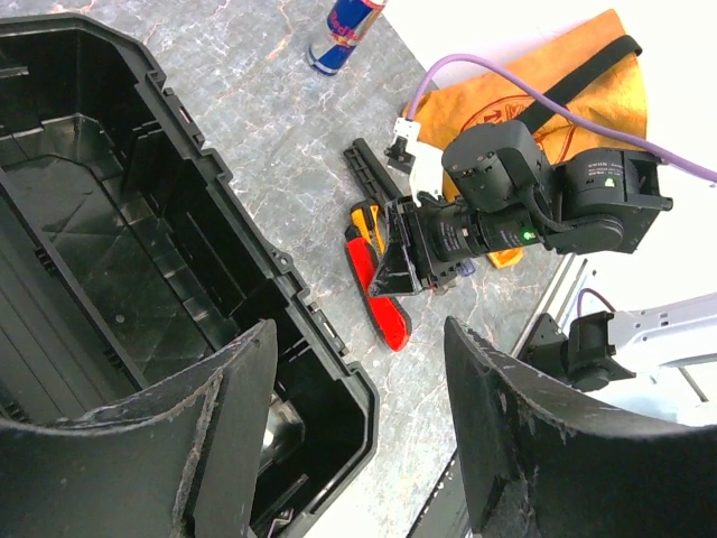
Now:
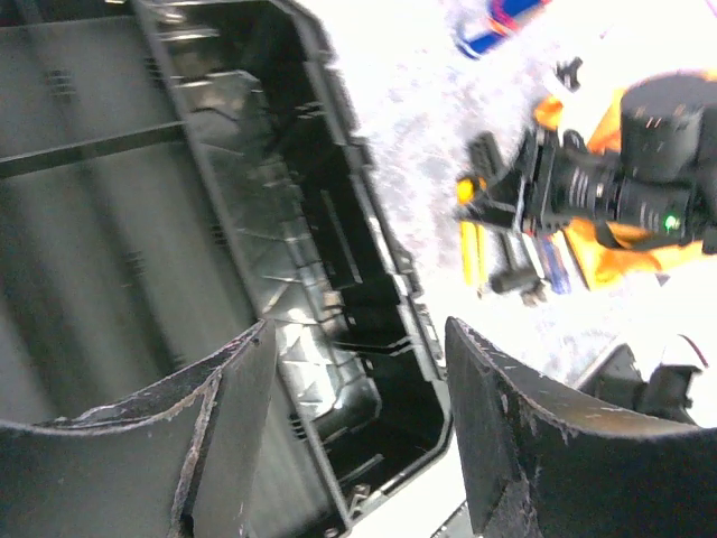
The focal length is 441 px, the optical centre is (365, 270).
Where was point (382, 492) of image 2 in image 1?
[308, 512]
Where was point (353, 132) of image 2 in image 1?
[201, 145]
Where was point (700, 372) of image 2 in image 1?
[612, 317]
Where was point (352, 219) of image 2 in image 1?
[220, 233]
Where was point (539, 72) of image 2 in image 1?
[397, 80]
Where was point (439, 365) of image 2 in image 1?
[345, 362]
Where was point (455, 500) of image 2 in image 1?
[412, 510]
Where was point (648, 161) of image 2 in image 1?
moved
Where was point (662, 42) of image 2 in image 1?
[494, 35]
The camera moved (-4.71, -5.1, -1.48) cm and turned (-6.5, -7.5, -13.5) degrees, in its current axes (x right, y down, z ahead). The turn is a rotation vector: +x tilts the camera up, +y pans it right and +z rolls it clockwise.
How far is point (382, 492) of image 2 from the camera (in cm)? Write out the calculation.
In image 1: (308, 512)
Lens distortion: small
With the camera's turn undone = (308, 512) rotated by (6.5, 7.5, 13.5) degrees = (321, 436)
Parallax in x = 321 - 382 = -61 px
Pixels from centre = 321 - 365 = -44 px
Depth = (focal length · move right - pixels from centre · move ahead) / parallax = (441 · (-4.71) - (-44) · (-1.48)) / (-61) = (-2077.11 - 65.12) / (-61) = -2142.23 / (-61) = 35.1 cm
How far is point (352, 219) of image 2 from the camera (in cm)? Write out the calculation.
In image 1: (220, 233)
Lens distortion: small
With the camera's turn undone = (220, 233) rotated by (6.5, 7.5, 13.5) degrees = (297, 158)
Parallax in y = 158 - 219 = -61 px
Pixels from centre = 158 - 270 = -112 px
Depth = (focal length · move down - pixels from centre · move ahead) / parallax = (441 · (-5.1) - (-112) · (-1.48)) / (-61) = (-2249.1 - 165.76) / (-61) = -2414.86 / (-61) = 39.6 cm
